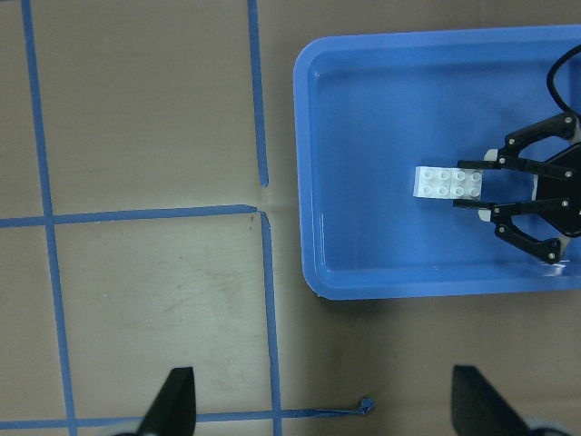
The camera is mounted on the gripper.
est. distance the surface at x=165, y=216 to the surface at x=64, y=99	6.5 in
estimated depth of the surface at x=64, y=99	17.9 in
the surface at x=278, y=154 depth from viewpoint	18.0 in
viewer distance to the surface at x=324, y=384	19.0 in
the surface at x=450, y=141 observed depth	17.8 in
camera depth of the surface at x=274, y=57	17.6 in
